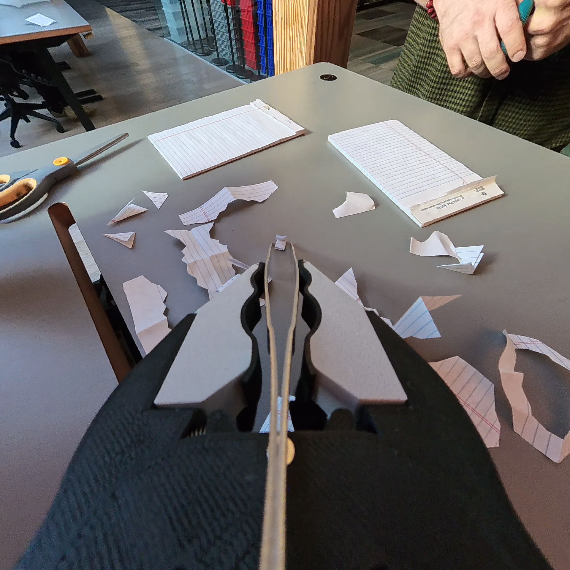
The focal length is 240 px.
What's the as-the-crow-flies distance from the tweezers at (273, 374) to the spot at (431, 294) (centimetres)?
approximately 19.9 cm
Could you estimate how far the spot at (431, 294) is from the camera (centimetres)?
approximately 22.0 cm
Say which is more distant from the camera: the tweezers at (273, 374) or the spot at (467, 306).
the spot at (467, 306)
How far away does the spot at (313, 40) sit from the point where this was shot (centimetres)?
approximately 64.3 cm
how far the spot at (313, 40) from the spot at (204, 216)
Report lengths in centimetres.
approximately 70.9 cm
How much distance separates the camera from the spot at (471, 374) (centimetres)?
approximately 17.9 cm
